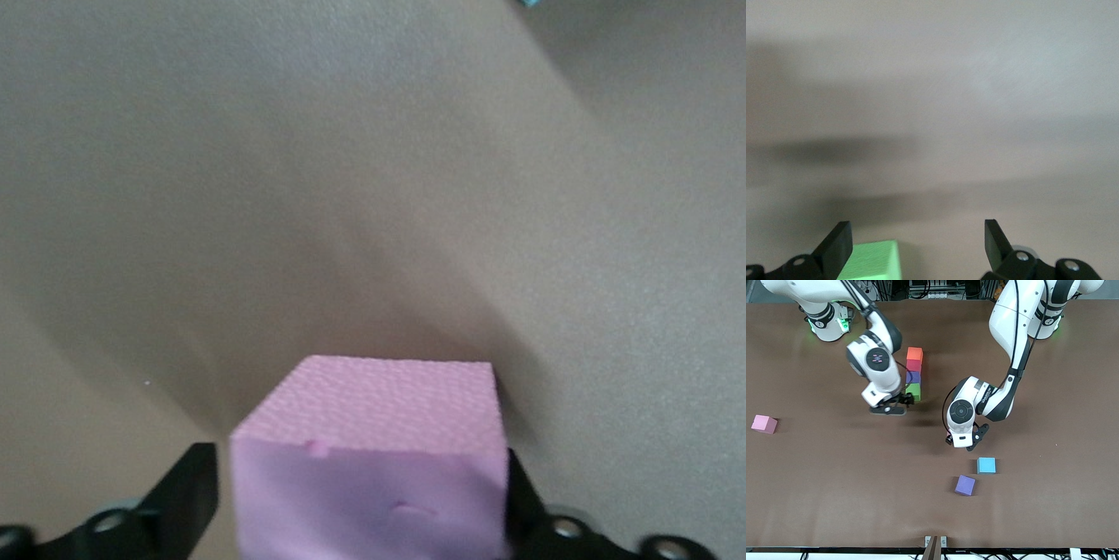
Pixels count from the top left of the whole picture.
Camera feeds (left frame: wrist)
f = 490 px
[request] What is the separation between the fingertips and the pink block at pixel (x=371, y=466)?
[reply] Right now, the pink block at pixel (x=371, y=466) is 7.0 cm from the gripper tips.
